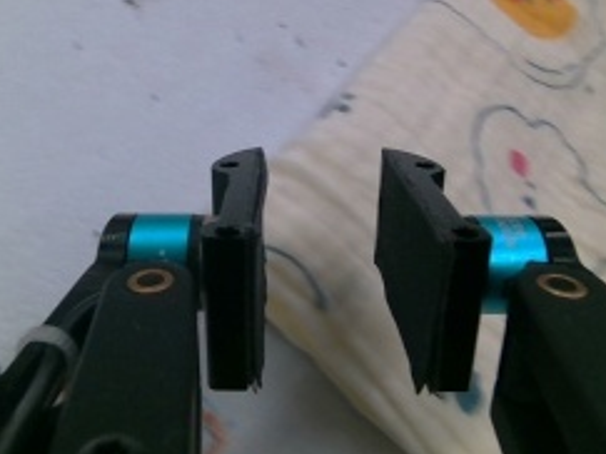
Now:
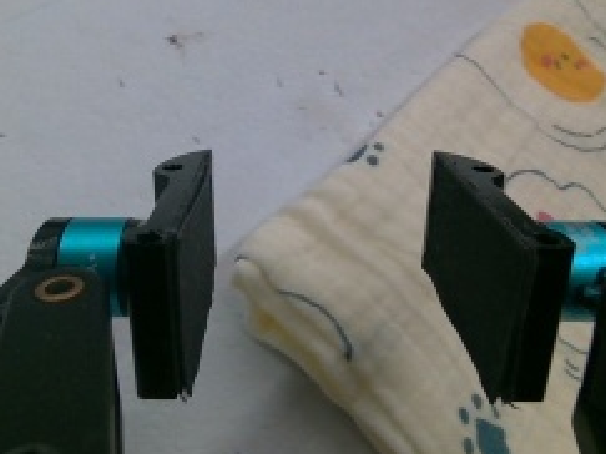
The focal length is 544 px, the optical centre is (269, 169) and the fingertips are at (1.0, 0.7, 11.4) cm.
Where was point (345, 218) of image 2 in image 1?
[320, 161]
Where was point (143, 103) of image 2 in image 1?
[101, 65]
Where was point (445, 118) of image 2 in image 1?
[415, 57]
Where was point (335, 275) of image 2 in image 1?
[308, 223]
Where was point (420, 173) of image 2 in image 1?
[394, 111]
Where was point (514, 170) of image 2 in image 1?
[489, 106]
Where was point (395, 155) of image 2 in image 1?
[366, 99]
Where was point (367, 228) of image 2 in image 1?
[343, 169]
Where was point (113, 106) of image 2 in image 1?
[71, 69]
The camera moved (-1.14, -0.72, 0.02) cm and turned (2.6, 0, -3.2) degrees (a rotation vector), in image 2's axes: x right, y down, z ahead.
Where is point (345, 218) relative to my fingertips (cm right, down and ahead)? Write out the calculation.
Same point in image 1: (320, 161)
Lens distortion: small
Corrected for the turn = (320, 161) rotated by (-2.6, 0, 3.2) degrees = (320, 189)
Parallax in y = 189 - 218 = -29 px
Pixels from centre = 189 - 169 = 20 px
Depth = (focal length × move down - pixels from centre × move ahead) / parallax = (544 × (-0.72) - 20 × 0.02) / (-29) = (-391.68 - 0.4) / (-29) = -392.08 / (-29) = 13.5 cm
Right of the camera = (x - centre x) × depth / focal length = (345 - 269) × 13.5 / 544 = 1.9 cm
Down from the camera = (y - centre y) × depth / focal length = (218 - 169) × 13.5 / 544 = 1.2 cm
From the fingertips = (right, down, depth) - fingertips = (1.9, 1.2, 13.5) - (1.0, 0.7, 11.4) = (0.9, 0.5, 2.1) cm
Between the fingers? no
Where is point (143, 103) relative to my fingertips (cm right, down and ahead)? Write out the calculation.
Same point in image 1: (101, 65)
Lens distortion: small
Corrected for the turn = (101, 65) rotated by (-2.6, 0, 3.2) degrees = (108, 81)
Parallax in x = 108 - 143 = -35 px
Pixels from centre = 108 - 269 = -161 px
Depth = (focal length × move right - pixels from centre × move ahead) / parallax = (544 × (-1.14) - (-161) × 0.02) / (-35) = (-620.16 - (-3.22)) / (-35) = -616.94 / (-35) = 17.6 cm
Right of the camera = (x - centre x) × depth / focal length = (143 - 269) × 17.6 / 544 = -4.1 cm
Down from the camera = (y - centre y) × depth / focal length = (103 - 169) × 17.6 / 544 = -2.1 cm
From the fingertips = (right, down, depth) - fingertips = (-4.1, -2.1, 17.6) - (1.0, 0.7, 11.4) = (-5.1, -2.8, 6.2) cm
Between the fingers? no
